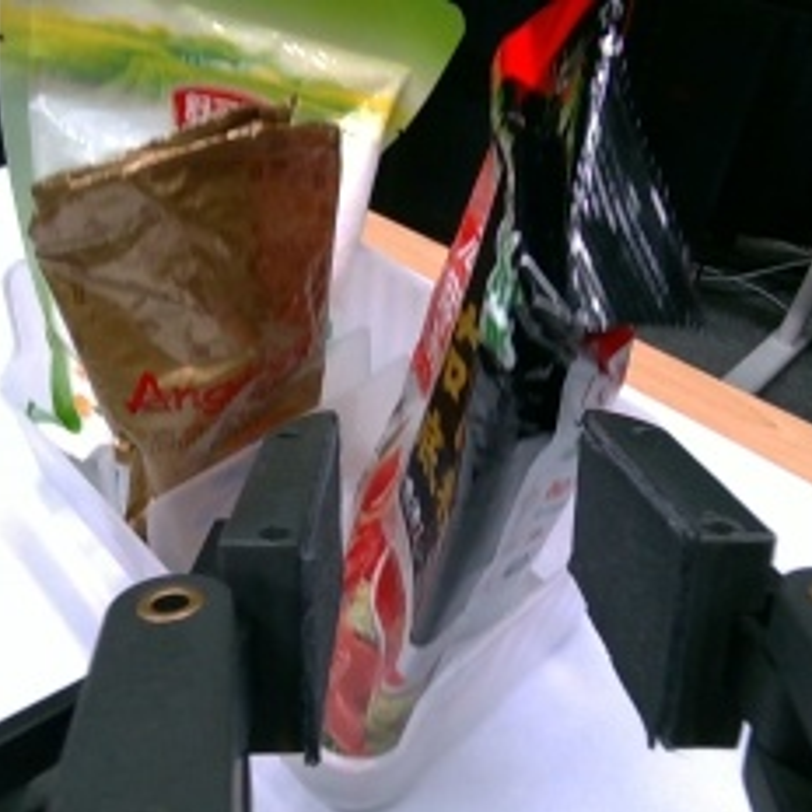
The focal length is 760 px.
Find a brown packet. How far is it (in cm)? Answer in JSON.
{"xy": [180, 232], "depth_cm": 19.3}
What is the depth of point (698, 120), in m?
1.710
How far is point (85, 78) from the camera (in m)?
0.263
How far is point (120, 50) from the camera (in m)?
0.263
